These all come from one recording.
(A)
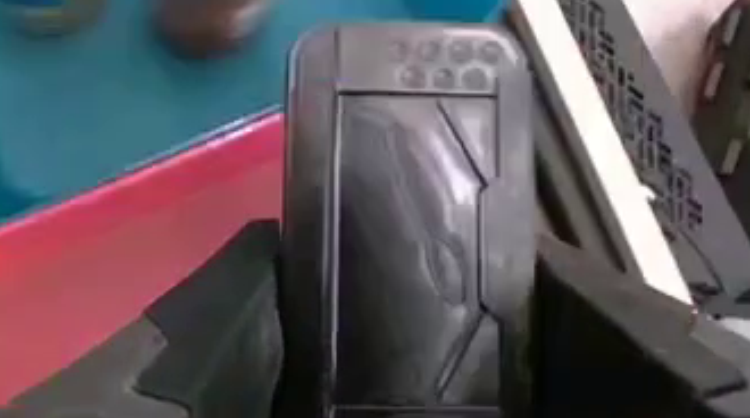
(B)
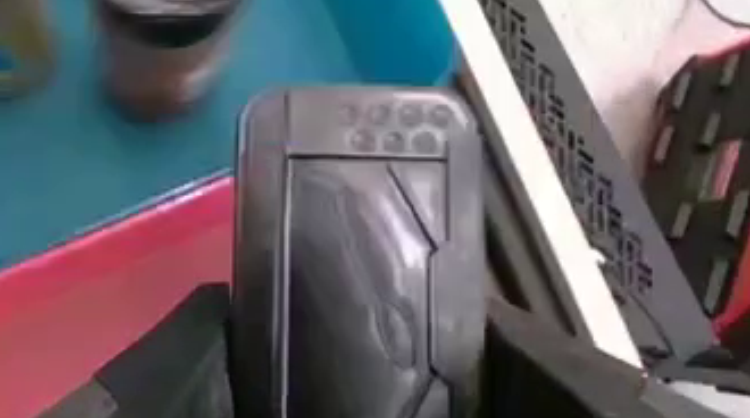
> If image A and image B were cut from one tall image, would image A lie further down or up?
down
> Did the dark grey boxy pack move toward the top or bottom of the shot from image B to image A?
top
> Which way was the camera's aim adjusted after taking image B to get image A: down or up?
down
